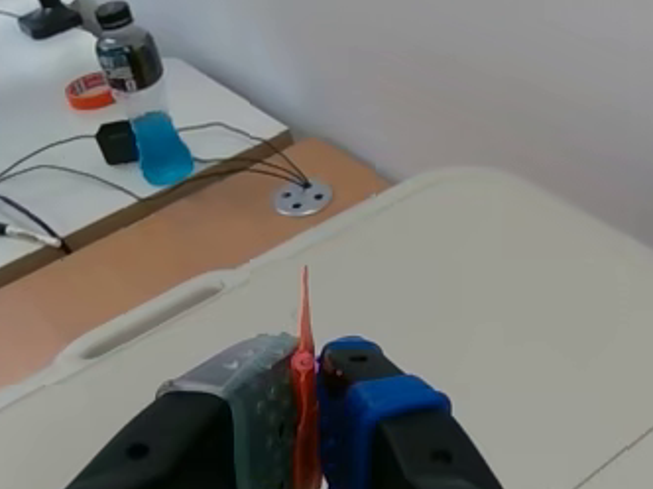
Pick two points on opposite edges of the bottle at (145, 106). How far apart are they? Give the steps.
True span ≈ 22.7 cm
Edges: (111, 2), (171, 182)
Apparent span = √((171 − 111)² + (182 − 2)²) = 190 px
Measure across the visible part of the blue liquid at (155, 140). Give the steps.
True span ≈ 9.0 cm
Edges: (143, 116), (176, 181)
Apparent span = √((176 − 143)² + (181 − 116)²) = 73 px
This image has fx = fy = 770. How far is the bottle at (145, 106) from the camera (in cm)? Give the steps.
Distance from the camera = focal length × true span / apparent span = 770 × 22.7 / 190 = 92.0 cm
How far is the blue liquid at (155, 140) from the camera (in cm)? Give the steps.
Distance from the camera = focal length × true span / apparent span = 770 × 9.0 / 73 = 94.9 cm
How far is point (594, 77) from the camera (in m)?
0.629
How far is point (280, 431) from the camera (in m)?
0.119
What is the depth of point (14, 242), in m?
0.950
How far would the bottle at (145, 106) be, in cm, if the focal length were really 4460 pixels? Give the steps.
Distance from the camera = focal length × true span / apparent span = 4460 × 22.7 / 190 = 532.9 cm
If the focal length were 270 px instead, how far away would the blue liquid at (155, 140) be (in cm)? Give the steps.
Distance from the camera = focal length × true span / apparent span = 270 × 9.0 / 73 = 33.3 cm
